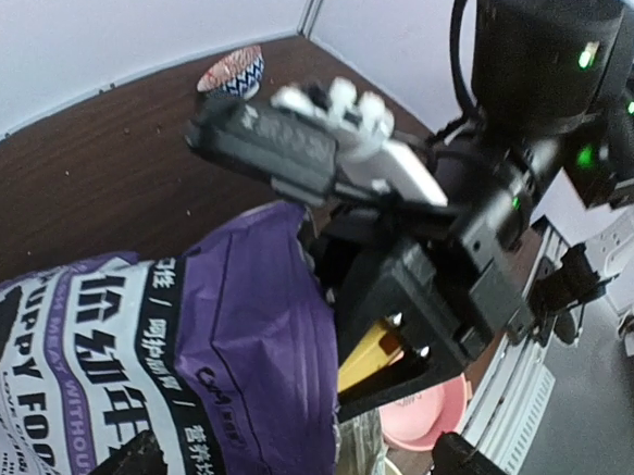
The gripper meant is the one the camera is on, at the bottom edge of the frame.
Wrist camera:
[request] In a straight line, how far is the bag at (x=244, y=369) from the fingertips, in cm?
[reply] 4.1
